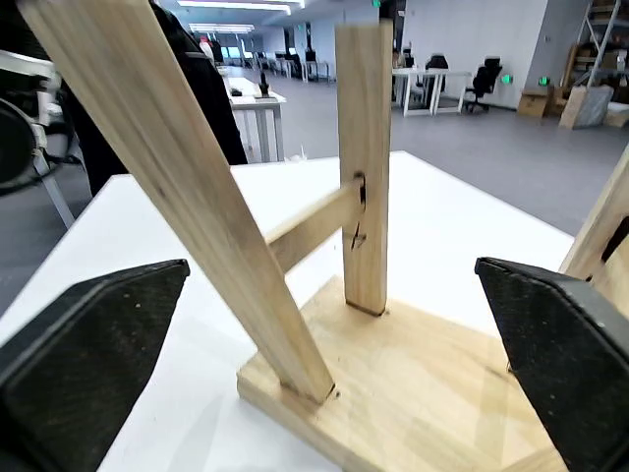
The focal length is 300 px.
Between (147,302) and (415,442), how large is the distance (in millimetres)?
174

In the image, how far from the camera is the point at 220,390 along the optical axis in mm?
234

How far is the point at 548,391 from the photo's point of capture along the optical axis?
2.79 inches

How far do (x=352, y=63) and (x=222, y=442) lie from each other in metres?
0.252

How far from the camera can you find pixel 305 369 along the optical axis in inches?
6.92

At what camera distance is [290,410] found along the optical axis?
0.195 metres

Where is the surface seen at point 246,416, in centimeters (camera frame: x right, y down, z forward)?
(-5.5, 11.8, 21.6)

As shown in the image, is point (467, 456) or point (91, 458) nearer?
point (91, 458)

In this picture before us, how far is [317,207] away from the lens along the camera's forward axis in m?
0.180

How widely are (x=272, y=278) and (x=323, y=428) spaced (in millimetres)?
110

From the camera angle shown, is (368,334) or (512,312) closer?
(512,312)

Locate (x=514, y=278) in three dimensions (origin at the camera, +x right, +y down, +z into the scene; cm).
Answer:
(5.1, 0.7, 8.0)

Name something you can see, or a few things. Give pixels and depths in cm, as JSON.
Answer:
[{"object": "leg", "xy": [361, 166], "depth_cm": 20.3}, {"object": "seat board", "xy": [414, 392], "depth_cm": 20.5}]

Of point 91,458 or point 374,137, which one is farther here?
point 374,137

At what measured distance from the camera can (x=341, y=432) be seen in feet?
0.603

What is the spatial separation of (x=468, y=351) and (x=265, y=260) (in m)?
0.187

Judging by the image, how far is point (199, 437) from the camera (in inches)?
8.06

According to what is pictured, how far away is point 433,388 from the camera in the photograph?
208 millimetres
